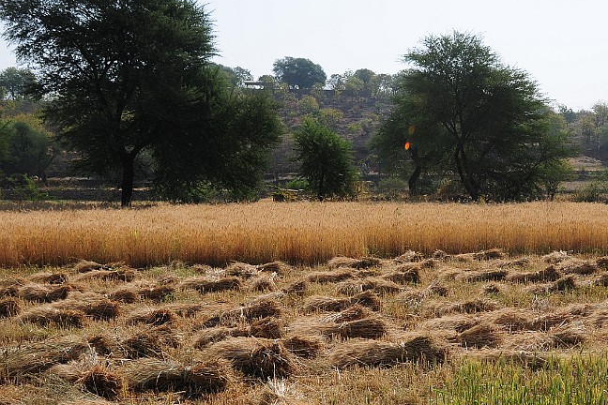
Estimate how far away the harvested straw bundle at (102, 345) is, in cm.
562.9
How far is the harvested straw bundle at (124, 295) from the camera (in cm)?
798.4
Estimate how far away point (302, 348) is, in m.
5.707
